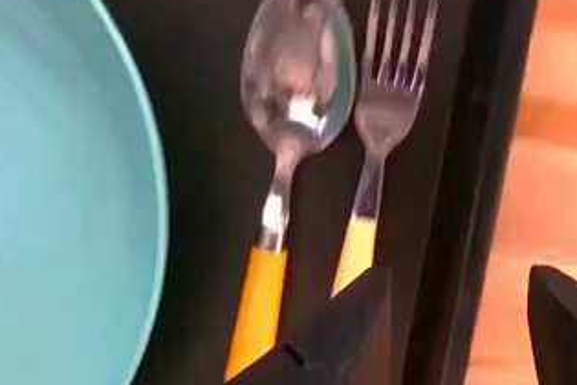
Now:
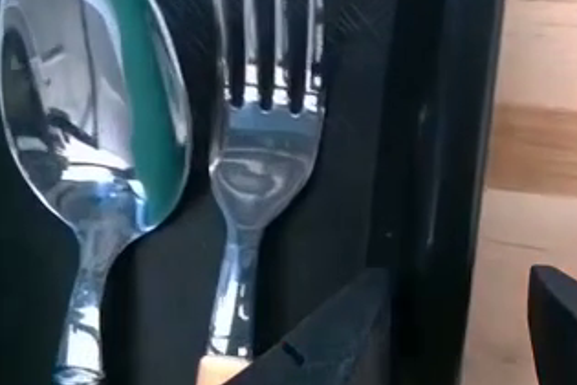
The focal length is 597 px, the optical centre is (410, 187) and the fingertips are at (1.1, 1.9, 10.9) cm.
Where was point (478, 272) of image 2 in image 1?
[507, 182]
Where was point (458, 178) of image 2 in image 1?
[499, 134]
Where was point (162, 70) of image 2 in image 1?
[345, 64]
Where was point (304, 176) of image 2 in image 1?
[410, 125]
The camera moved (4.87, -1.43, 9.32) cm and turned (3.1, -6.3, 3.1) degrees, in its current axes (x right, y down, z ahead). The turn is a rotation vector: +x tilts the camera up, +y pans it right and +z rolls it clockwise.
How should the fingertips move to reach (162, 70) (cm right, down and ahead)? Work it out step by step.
Match in image 1: (345, 64)
Lens distortion: small
With the camera's turn undone = (345, 64) rotated by (-3.1, 6.3, -3.1) degrees = (406, 100)
Disparity in x = 406 - 162 = 244 px
Pixels from centre = 406 - 410 = -4 px
Depth = (focal length × move right - pixels from centre × move ahead) / disparity = (597 × 4.87 - (-4) × 9.32) / 244 = (2907.39 - (-37.28)) / 244 = 2944.67 / 244 = 12.1 cm
Right of the camera = (x - centre x) × depth / focal length = (162 - 410) × 12.1 / 597 = -5.0 cm
Down from the camera = (y - centre y) × depth / focal length = (70 - 187) × 12.1 / 597 = -2.4 cm
From the fingertips = (right, down, depth) - fingertips = (-5.0, -2.4, 12.1) - (1.1, 1.9, 10.9) = (-6.1, -4.3, 1.2) cm
Would the fingertips close on that exact spot? no
